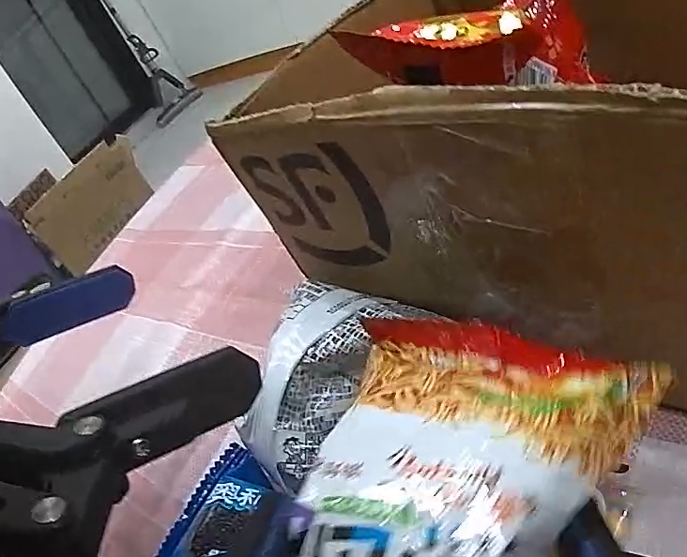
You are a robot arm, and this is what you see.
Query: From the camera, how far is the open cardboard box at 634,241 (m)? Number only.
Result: 0.121
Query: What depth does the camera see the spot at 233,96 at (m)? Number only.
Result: 2.516
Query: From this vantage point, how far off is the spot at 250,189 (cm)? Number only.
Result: 20.5
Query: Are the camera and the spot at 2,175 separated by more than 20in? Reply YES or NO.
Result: YES
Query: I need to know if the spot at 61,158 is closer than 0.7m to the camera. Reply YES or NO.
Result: NO
